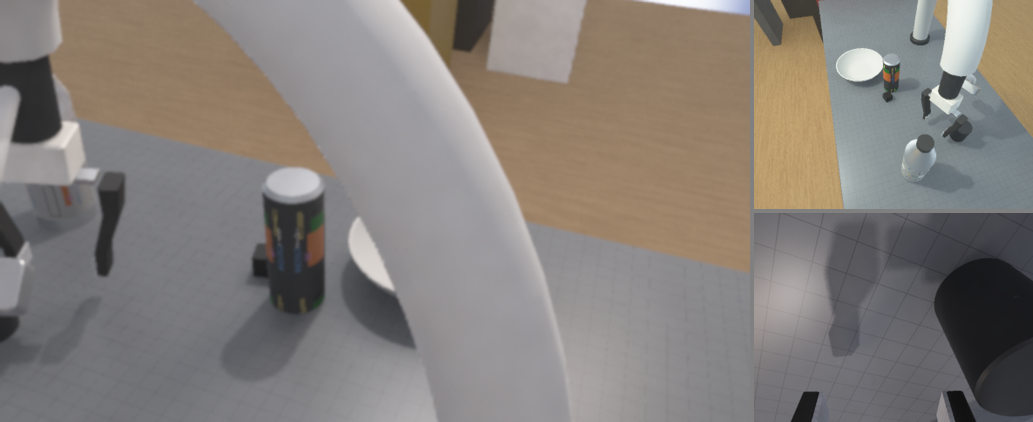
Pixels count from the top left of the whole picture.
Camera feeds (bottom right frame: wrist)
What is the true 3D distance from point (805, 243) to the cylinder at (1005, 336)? 91 millimeters
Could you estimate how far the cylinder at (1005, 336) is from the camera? 74 millimeters
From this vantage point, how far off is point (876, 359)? 149 millimeters
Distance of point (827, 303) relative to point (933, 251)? 62 millimeters
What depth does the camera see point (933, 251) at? 109 millimeters
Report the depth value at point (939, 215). 100 millimeters
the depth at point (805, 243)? 99 millimeters
